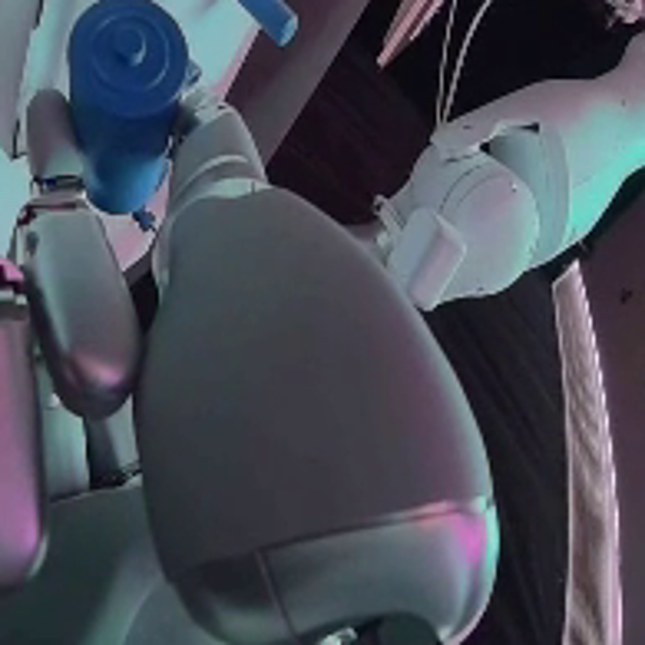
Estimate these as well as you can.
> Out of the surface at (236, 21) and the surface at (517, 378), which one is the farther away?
The surface at (517, 378).
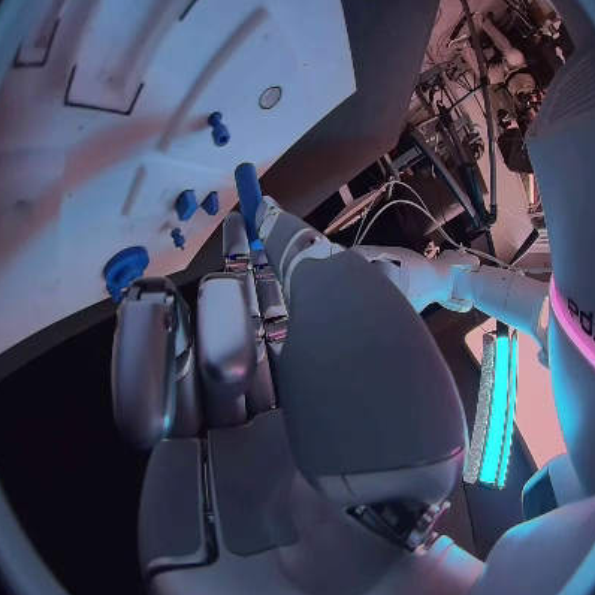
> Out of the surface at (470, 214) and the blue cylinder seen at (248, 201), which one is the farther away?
The surface at (470, 214).
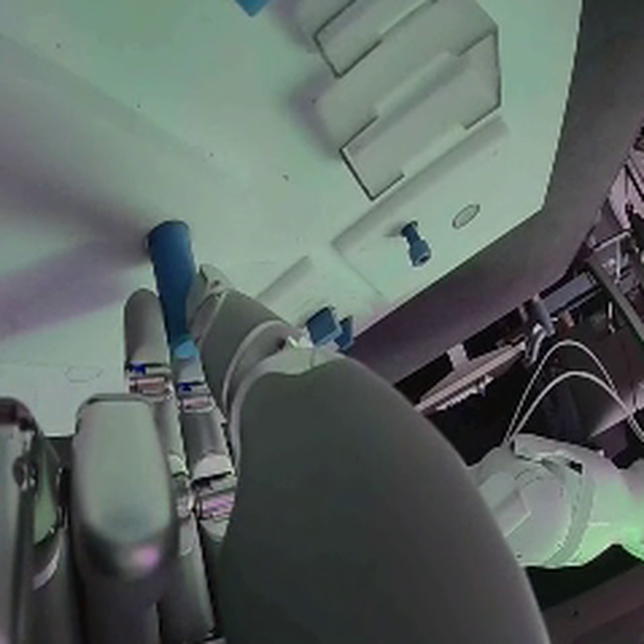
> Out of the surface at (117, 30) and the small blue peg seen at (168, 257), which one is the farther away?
The small blue peg seen at (168, 257).
